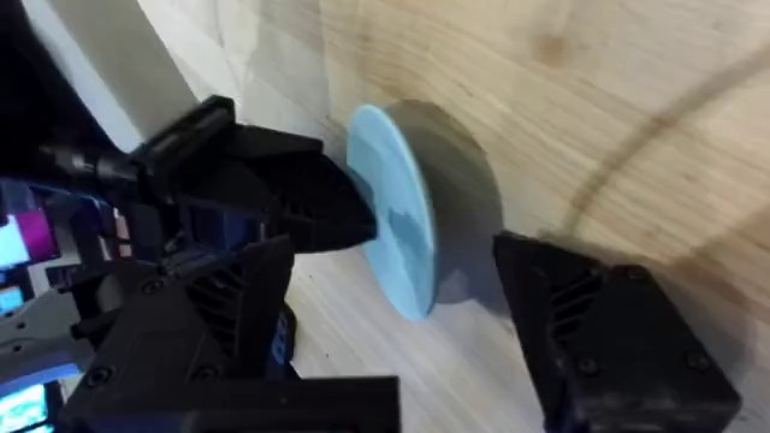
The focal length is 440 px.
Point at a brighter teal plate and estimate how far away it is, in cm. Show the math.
Location: (383, 167)
Edge pixels: (374, 108), (415, 319)
Size in pixels = √((415 - 374)² + (319 - 108)²) = 215 px
Actual size ≈ 10.9 cm
Distance from the camera = focal length · actual size / size in pixels = 440 · 10.9 / 215 = 22.3 cm
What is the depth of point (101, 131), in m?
0.24
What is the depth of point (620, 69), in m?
0.15
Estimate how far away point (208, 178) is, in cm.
23.7
